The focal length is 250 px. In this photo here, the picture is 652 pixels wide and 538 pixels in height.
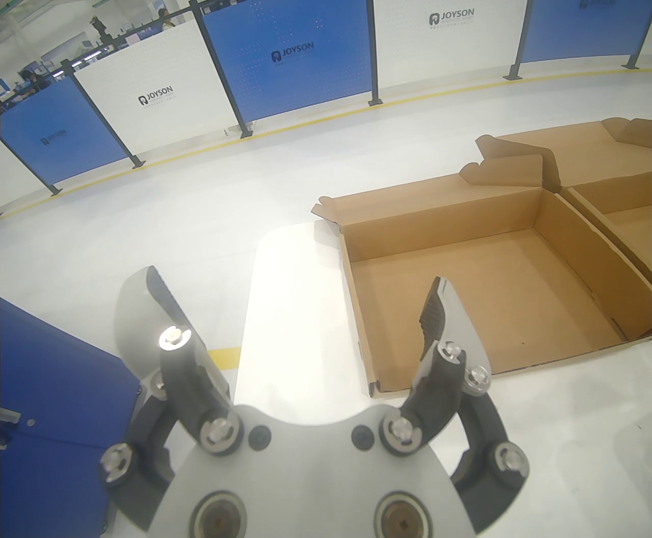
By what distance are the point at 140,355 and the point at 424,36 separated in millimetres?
3161

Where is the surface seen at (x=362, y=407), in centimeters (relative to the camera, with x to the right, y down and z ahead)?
(5.2, 16.0, 27.6)

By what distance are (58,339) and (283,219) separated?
1275 millimetres

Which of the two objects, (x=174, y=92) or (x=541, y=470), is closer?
(x=541, y=470)

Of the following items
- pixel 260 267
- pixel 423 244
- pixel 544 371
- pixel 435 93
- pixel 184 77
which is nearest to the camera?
pixel 544 371

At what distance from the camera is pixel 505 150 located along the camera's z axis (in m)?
0.44

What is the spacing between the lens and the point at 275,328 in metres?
0.36

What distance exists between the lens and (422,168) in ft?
5.63

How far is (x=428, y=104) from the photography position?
7.760ft

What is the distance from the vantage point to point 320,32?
206.0 centimetres

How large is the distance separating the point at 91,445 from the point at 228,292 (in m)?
0.83

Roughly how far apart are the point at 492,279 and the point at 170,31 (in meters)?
3.11

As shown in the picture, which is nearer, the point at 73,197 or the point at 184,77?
the point at 184,77

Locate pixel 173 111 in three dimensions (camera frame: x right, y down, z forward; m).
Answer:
(-1.559, -1.714, 2.553)

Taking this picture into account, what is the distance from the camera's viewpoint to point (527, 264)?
1.112ft

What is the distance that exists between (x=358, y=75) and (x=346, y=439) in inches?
121.01

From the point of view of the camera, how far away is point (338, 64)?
2.29 metres

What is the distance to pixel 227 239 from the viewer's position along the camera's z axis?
1684 millimetres

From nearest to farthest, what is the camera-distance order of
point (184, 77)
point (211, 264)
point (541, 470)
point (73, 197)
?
point (541, 470) < point (211, 264) < point (184, 77) < point (73, 197)

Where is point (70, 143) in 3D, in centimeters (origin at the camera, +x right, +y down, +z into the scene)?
(-299.5, -151.8, 271.0)

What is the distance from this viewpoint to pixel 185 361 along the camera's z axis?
75 mm

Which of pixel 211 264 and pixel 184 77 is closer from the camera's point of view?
pixel 211 264

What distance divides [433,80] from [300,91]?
1.41m
